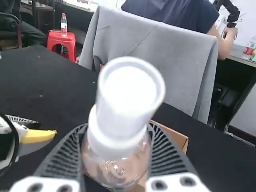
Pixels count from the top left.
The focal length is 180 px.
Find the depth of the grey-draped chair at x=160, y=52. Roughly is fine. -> about 24in
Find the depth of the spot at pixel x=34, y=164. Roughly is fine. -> about 12in
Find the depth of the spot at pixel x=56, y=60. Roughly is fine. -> about 25in
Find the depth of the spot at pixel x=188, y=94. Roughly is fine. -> about 25in
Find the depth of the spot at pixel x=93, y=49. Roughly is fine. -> about 29in
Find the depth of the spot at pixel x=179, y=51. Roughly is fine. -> about 24in
